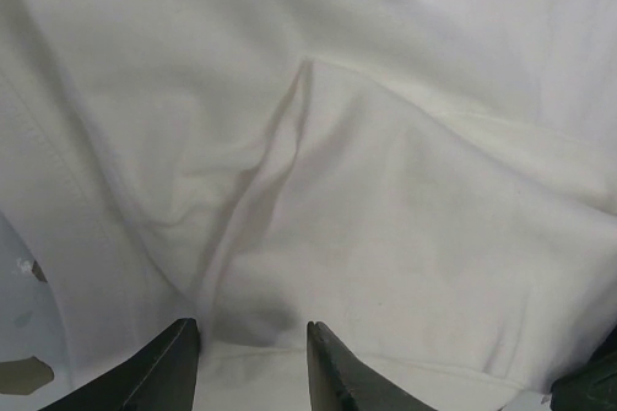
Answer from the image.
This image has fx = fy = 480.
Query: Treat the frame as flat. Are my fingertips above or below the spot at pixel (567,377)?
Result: The fingertips appear above the spot at pixel (567,377) in the frame.
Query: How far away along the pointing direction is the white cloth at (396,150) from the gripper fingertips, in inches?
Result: Still 2in.
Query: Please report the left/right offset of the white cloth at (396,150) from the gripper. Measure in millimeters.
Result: That's 50mm to the right.
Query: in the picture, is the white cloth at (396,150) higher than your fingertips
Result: Yes.
